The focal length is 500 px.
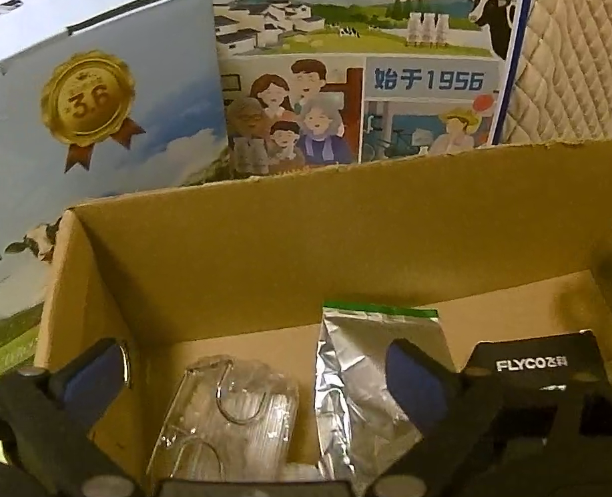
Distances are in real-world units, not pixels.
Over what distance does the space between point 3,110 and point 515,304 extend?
319 mm

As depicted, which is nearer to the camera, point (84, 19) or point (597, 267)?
point (84, 19)

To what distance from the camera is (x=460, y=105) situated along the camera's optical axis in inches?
12.48

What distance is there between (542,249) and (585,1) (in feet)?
1.341

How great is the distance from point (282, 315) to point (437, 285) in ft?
0.320

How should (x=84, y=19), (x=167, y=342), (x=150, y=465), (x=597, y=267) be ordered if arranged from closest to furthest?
1. (x=84, y=19)
2. (x=150, y=465)
3. (x=167, y=342)
4. (x=597, y=267)

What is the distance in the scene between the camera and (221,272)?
0.830ft

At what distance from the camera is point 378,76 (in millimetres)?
302

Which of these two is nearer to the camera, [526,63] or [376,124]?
[376,124]

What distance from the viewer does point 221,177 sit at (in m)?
0.289

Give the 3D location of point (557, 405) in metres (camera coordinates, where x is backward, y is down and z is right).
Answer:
(-0.082, 0.030, 0.048)

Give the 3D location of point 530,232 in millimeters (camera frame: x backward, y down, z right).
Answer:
(-279, -8, 136)

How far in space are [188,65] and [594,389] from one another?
214 mm

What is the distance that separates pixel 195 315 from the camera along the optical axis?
0.279m

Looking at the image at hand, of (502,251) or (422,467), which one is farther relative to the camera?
(502,251)

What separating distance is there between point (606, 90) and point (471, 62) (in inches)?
19.14

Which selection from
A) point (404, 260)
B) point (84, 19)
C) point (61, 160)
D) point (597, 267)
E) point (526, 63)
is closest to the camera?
point (84, 19)

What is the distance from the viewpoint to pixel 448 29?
10.81 inches

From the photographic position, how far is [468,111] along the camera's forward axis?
0.321 metres

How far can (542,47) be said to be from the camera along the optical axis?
457 millimetres

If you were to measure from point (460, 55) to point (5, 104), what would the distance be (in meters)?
0.260

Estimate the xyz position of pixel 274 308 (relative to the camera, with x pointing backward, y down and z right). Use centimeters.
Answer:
(-28.7, 3.5, -1.8)

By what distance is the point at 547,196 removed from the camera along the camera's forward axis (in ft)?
0.837
